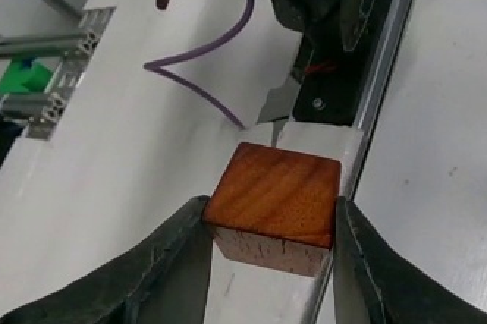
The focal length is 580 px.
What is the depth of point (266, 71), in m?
0.669
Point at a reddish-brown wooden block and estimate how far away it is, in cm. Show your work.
Location: (270, 210)
Edge pixels: (213, 195), (331, 220)
Size in the image = sqrt((331 - 213)**2 + (220 - 195)**2) = 121 px
Physical size ~ 2.8 cm
Distance from the camera = focal length * physical size / size in the image = 580 * 2.8 / 121 = 13.4 cm
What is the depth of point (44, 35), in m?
0.971
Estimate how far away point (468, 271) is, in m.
0.437
